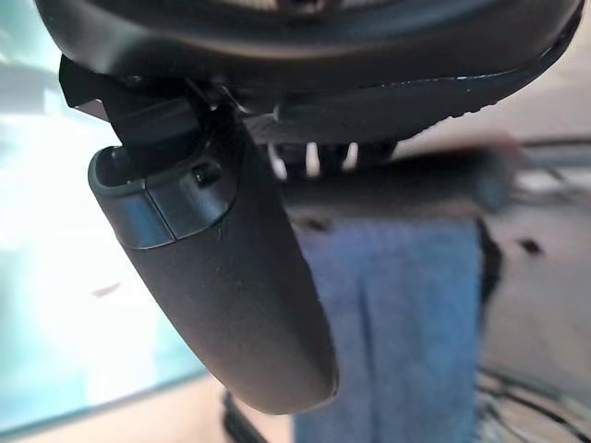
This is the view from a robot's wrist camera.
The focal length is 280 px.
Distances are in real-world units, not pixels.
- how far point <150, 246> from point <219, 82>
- roughly 40 mm
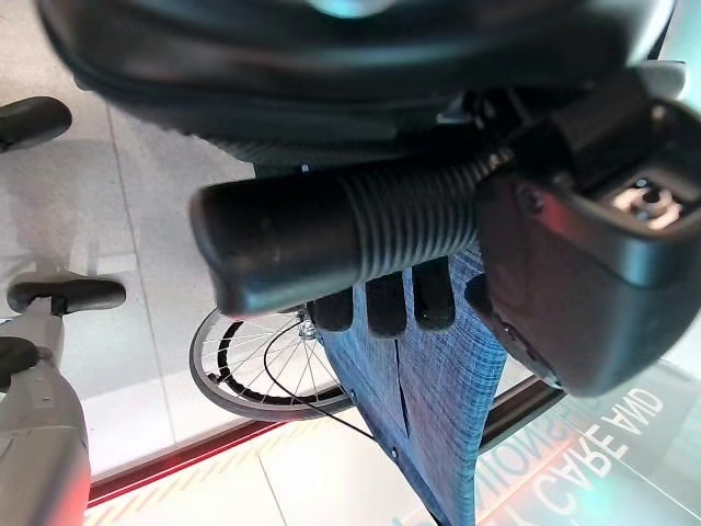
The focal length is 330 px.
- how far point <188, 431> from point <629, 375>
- roughly 1191 mm
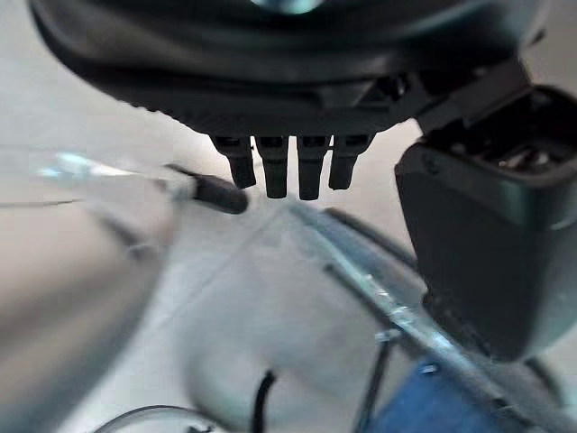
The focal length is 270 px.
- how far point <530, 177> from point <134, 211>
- roughly 250 mm
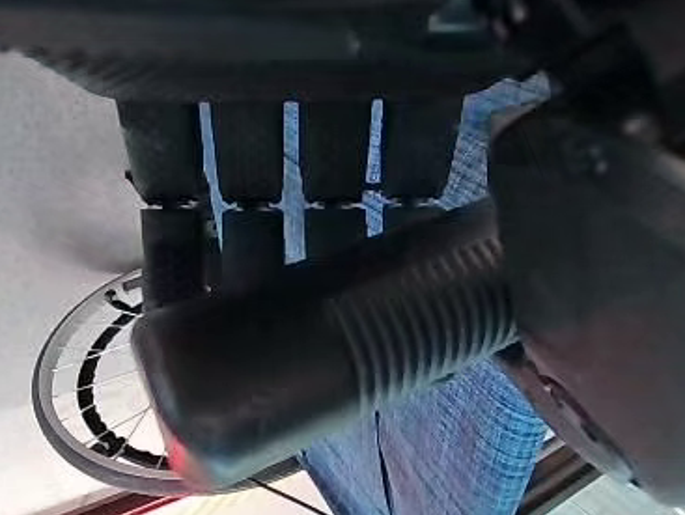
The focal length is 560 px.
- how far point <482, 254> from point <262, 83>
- roughly 43 mm
